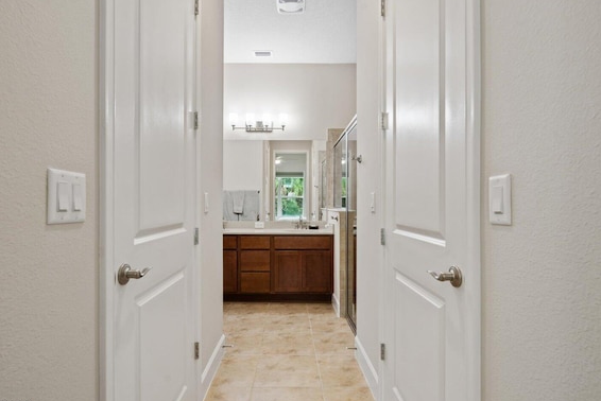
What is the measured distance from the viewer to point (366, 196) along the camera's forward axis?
2.20m

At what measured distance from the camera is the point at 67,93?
770 millimetres

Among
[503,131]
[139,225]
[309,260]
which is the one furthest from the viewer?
[309,260]

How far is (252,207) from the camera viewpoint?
14.1 feet

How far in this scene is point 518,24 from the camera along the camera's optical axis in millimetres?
822

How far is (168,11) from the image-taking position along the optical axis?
139 centimetres

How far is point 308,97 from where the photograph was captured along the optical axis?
4.34 meters

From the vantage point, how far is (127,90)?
1.04 metres

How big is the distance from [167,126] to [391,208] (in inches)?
41.5

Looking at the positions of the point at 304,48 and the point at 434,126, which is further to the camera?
the point at 304,48

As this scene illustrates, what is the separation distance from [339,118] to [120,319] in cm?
375

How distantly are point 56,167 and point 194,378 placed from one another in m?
1.38

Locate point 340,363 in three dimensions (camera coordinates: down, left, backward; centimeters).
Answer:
(109, -26, -240)

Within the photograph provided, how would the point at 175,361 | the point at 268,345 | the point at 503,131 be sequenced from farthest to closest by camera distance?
1. the point at 268,345
2. the point at 175,361
3. the point at 503,131

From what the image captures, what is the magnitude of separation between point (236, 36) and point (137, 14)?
9.05ft

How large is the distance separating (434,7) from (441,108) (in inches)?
14.3

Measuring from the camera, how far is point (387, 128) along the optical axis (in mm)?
1776

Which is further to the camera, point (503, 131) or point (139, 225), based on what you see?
point (139, 225)

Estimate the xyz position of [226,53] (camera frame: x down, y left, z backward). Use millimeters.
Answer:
(-1656, 833, -3996)

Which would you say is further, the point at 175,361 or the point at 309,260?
the point at 309,260

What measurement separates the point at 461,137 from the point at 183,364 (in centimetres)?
143

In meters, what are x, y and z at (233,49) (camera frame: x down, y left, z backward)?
(-1.67, 0.74, -3.91)

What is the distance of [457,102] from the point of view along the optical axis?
3.47 ft
